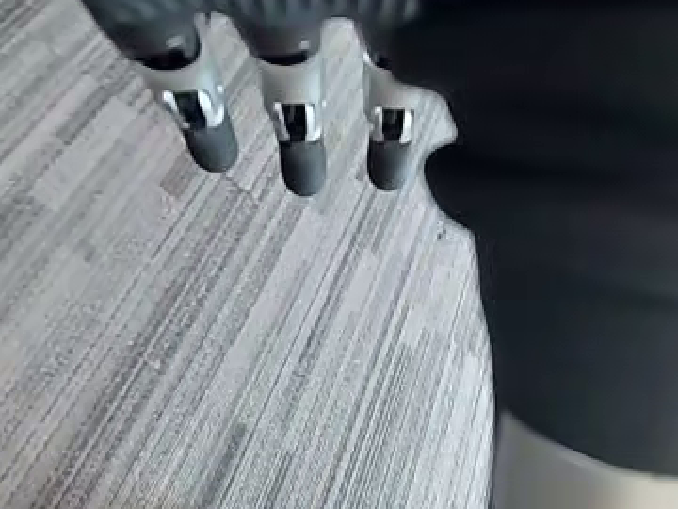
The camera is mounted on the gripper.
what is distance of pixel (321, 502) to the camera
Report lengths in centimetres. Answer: 67.2 centimetres
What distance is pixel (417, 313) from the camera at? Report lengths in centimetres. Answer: 85.0 centimetres
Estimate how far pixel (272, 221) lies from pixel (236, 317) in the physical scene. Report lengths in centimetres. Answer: 14.4 centimetres
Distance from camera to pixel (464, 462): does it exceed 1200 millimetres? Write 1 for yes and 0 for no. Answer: 0
